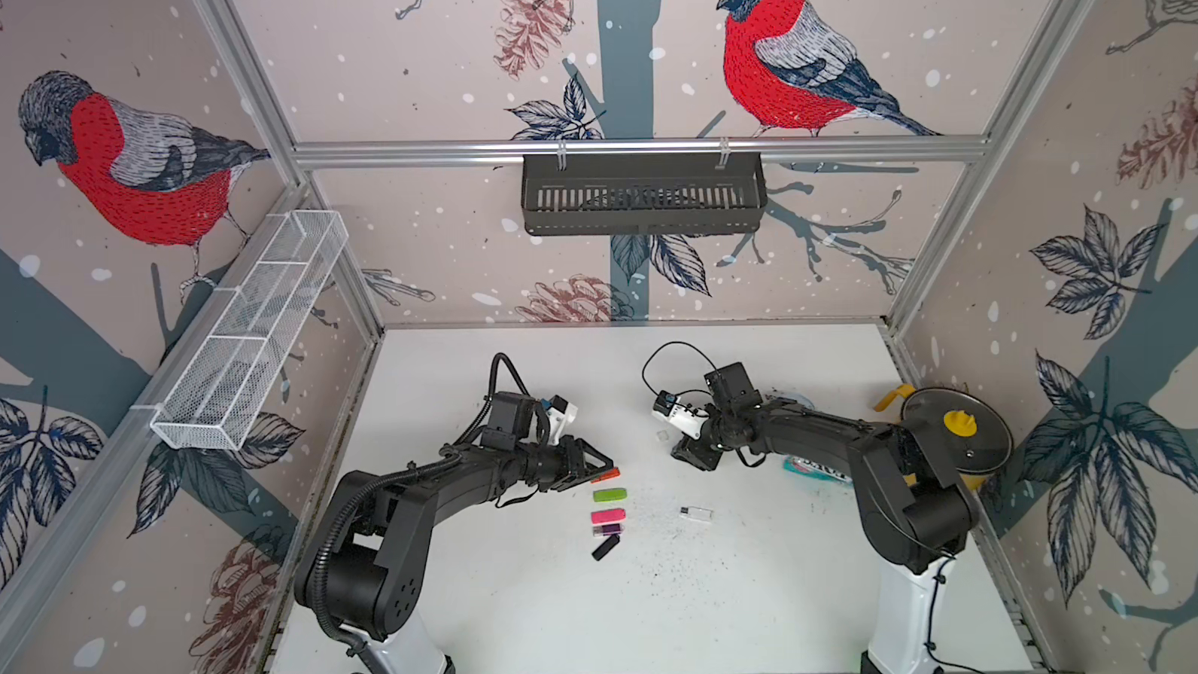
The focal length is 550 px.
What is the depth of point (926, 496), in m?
0.548
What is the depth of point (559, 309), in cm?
125.1
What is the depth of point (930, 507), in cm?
54.0
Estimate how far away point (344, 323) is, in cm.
117.8
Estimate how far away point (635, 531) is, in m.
0.925
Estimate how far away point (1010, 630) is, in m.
0.825
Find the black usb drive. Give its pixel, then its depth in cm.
(603, 549), 89.9 cm
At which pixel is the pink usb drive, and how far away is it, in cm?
(597, 516), 93.3 cm
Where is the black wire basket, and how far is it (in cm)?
(563, 193), 96.0 cm
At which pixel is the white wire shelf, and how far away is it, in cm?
(212, 411), 70.3 cm
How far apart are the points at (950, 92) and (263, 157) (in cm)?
113.7
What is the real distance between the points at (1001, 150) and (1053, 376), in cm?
40.3
